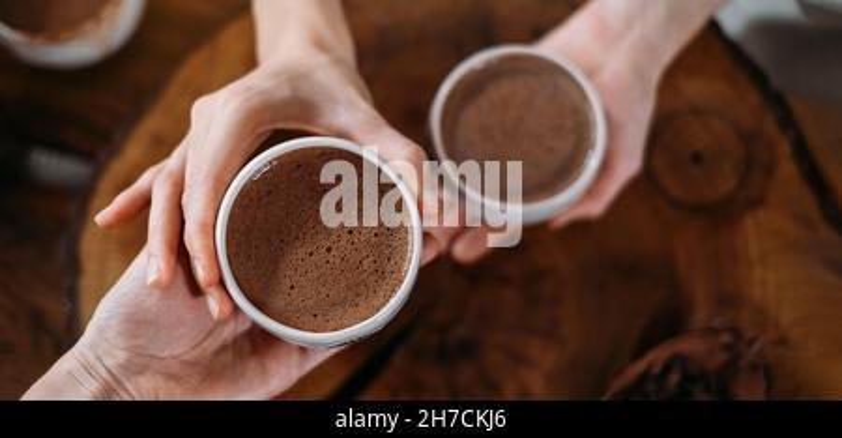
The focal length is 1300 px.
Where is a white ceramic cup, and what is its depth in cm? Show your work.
Pixel: (302, 334)
Opposite edges: (266, 150), (365, 335)
Size in the image = √((365 − 266)² + (335 − 150)²) = 210 px
Real size ≈ 8.5 cm
Distance = focal length × real size ÷ size in the image = 1300 × 8.5 ÷ 210 = 52.6 cm
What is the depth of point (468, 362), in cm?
62.9
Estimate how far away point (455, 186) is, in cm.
59.6
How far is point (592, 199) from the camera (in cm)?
63.3
